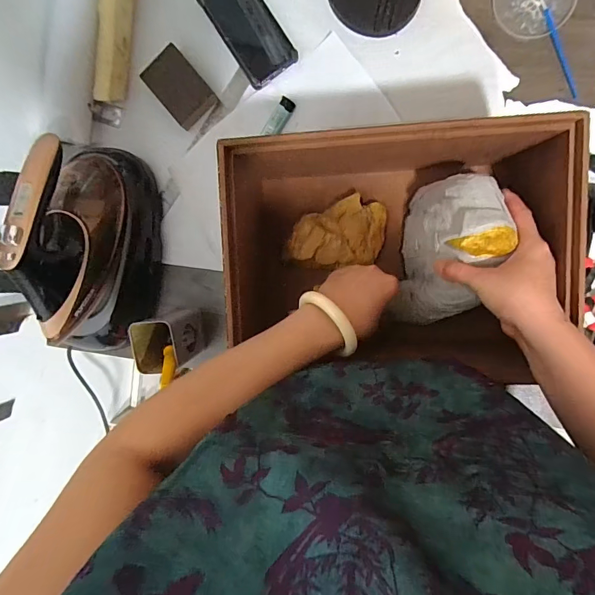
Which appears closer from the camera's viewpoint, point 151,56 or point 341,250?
point 341,250

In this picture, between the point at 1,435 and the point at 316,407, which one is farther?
the point at 1,435

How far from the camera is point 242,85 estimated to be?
1.938 ft

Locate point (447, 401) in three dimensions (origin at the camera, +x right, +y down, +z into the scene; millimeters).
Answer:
(122, 84, 315)

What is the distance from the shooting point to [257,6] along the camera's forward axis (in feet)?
1.886

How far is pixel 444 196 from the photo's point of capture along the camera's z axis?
43.6cm

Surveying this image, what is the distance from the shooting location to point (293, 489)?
0.205 m

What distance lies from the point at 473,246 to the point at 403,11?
0.385 metres

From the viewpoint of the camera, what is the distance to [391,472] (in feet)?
0.736

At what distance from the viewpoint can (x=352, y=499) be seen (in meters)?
0.188

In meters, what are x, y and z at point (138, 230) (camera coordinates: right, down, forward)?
(-0.245, -0.103, 0.599)

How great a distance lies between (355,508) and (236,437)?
98mm

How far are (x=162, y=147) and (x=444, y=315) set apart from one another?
0.483 m

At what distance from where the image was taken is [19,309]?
1.930 ft

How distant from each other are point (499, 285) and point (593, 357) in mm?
93

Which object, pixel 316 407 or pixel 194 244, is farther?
pixel 194 244

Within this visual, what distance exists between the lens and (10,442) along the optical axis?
60.6cm

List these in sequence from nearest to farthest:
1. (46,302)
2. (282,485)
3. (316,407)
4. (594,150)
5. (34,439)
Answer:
(282,485) → (316,407) → (46,302) → (594,150) → (34,439)

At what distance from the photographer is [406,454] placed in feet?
0.808

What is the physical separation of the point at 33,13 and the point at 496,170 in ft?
2.197

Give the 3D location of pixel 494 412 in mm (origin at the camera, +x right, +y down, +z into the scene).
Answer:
(149, 86, 293)

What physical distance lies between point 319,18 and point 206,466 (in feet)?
2.002

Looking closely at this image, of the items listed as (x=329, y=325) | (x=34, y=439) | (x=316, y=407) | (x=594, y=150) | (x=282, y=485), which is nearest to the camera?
(x=282, y=485)
